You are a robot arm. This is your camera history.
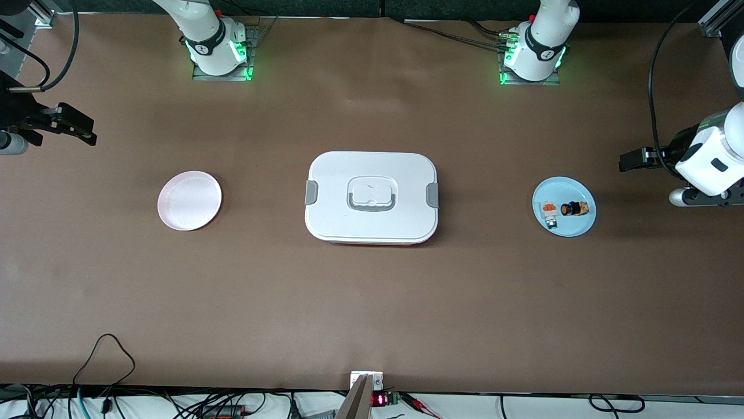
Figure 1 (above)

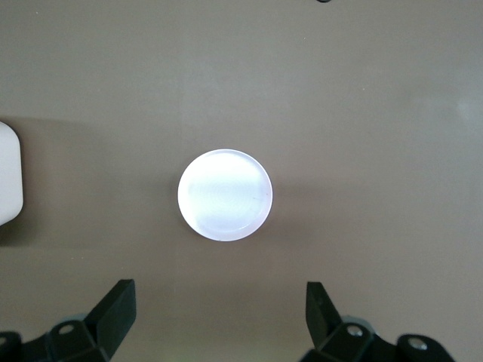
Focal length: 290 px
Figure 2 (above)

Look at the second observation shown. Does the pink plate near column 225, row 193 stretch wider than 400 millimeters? no
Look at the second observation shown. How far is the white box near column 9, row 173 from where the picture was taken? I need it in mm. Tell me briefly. Close to 519 millimeters.
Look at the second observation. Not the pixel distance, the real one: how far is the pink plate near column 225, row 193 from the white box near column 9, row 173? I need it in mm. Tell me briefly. Looks like 391 millimeters.
